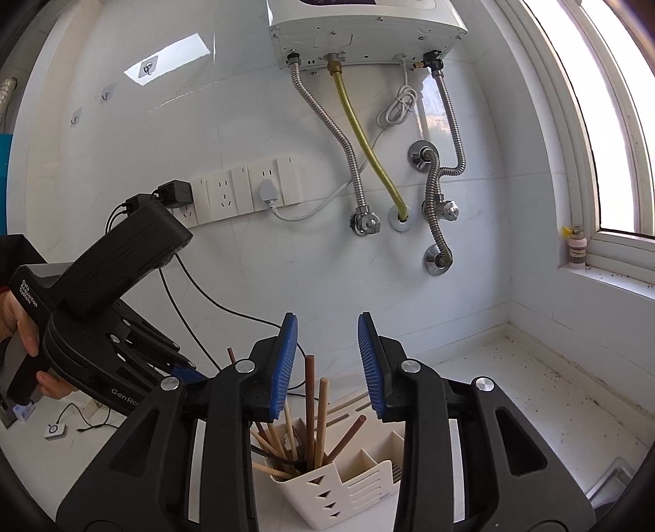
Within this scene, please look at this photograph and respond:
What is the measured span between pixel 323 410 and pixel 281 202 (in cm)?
35.5

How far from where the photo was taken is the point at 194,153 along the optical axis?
419 mm

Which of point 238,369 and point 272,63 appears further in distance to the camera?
point 272,63

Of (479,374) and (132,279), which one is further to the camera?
(479,374)

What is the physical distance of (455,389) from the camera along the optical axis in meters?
0.066

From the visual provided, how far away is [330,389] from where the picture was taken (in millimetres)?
507

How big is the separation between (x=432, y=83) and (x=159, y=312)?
790 mm

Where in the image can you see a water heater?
(364, 29)

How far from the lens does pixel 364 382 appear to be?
50.7cm

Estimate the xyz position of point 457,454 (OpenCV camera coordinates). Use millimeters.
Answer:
(202, 303, 259)

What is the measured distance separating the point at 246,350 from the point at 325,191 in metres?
0.364

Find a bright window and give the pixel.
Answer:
[622,122]

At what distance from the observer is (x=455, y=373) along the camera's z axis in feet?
1.509

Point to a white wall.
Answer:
(245, 102)

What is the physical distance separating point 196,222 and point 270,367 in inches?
17.30

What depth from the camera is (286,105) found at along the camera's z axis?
41.2 cm

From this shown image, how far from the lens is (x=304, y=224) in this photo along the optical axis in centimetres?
45.5

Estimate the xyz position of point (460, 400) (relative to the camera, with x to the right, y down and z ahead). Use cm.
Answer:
(4.2, 4.4, 6.1)

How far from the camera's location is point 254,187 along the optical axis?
431 millimetres

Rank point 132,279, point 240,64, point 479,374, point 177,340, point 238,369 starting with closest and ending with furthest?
1. point 238,369
2. point 132,279
3. point 240,64
4. point 479,374
5. point 177,340
